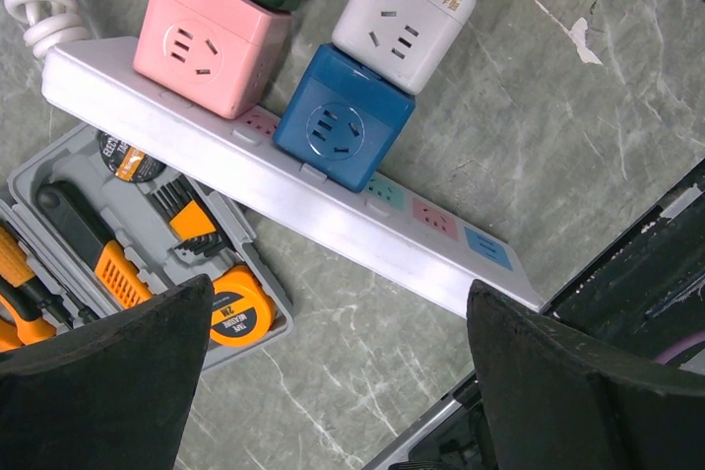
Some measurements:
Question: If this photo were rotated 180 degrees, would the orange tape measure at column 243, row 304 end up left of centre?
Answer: no

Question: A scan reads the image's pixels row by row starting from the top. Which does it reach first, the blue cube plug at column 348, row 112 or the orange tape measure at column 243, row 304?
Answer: the blue cube plug

